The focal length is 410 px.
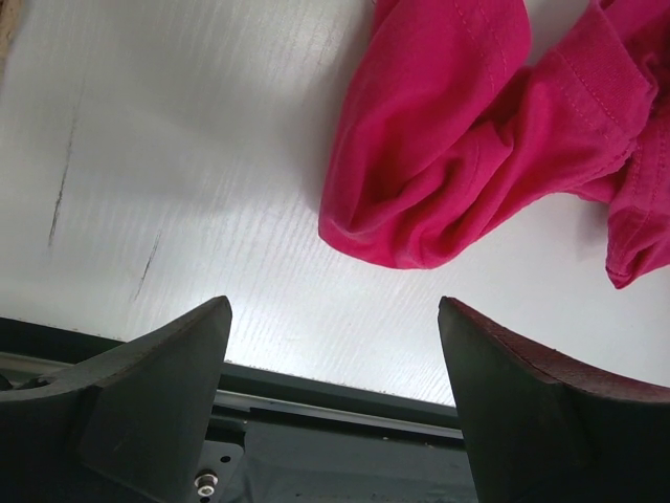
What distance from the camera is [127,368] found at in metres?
0.084

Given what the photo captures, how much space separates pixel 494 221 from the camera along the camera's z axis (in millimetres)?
178

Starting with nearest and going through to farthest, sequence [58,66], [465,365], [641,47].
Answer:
[465,365] → [58,66] → [641,47]

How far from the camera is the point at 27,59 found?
145 millimetres

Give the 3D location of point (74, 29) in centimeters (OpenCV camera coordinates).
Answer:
(-9.3, -8.1, 14.4)

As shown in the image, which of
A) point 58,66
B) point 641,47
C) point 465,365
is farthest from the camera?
point 641,47

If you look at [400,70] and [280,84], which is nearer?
[400,70]

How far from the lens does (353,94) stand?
14.9cm

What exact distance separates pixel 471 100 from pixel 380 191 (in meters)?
0.045

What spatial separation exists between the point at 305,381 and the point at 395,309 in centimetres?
7.1

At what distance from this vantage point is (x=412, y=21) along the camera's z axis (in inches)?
5.31

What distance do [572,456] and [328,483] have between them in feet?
0.906

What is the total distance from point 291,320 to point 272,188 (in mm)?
76

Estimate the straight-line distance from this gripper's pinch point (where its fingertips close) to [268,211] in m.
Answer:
0.066

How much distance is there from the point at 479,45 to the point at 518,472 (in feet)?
0.417

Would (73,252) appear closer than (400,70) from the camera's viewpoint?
No

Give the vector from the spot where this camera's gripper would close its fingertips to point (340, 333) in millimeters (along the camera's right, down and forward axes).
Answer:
(4, 27, 89)

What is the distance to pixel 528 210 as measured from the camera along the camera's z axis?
8.87 inches

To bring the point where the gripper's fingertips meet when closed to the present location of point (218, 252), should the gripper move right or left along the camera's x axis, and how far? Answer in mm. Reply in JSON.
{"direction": "left", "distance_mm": 55}

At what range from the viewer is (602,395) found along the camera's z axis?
62mm

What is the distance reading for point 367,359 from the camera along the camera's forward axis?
0.832 feet

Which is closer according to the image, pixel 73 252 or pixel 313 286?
pixel 73 252

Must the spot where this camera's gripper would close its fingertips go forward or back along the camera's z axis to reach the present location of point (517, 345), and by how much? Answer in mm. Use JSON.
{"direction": "back", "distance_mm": 53}

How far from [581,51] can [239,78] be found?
12.9cm

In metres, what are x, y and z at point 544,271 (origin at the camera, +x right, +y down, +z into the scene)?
(0.127, 0.008, 0.251)

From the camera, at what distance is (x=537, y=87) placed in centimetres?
14.9

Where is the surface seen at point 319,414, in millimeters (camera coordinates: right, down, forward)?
(-11, 101, 265)
